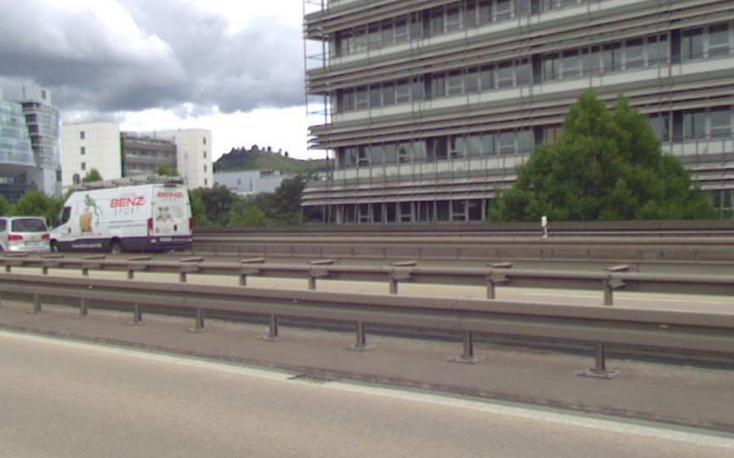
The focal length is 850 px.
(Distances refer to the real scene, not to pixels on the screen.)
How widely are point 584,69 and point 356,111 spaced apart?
62.4 feet

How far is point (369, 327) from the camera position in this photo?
10080mm

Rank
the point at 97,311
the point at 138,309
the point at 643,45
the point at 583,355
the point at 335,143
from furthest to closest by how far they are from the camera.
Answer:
the point at 335,143 → the point at 643,45 → the point at 97,311 → the point at 138,309 → the point at 583,355

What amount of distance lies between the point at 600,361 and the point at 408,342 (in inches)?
84.9

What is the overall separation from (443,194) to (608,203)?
88.2 ft

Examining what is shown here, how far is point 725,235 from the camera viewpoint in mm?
20685

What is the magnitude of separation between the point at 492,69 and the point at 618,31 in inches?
368

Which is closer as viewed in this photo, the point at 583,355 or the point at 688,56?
the point at 583,355

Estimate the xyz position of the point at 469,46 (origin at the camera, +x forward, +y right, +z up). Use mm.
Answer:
(55228, 6414, 11346)

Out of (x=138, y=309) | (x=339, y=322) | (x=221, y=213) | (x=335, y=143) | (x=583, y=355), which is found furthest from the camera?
(x=335, y=143)

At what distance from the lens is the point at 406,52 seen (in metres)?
59.0

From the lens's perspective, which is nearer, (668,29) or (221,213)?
(221,213)

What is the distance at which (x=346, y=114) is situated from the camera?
64.6 m

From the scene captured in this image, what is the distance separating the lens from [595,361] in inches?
319

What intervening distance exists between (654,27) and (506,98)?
383 inches

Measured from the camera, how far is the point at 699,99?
46134mm

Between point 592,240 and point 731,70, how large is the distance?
88.3 ft

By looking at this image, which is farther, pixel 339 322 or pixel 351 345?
pixel 339 322

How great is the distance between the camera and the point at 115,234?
97.6ft

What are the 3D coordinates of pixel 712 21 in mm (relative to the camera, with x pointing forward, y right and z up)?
(46973, 18132, 10674)

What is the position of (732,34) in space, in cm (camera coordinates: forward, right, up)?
(4627, 1887, 986)

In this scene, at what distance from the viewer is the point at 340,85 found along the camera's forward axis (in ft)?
206

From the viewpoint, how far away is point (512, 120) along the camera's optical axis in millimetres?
53594
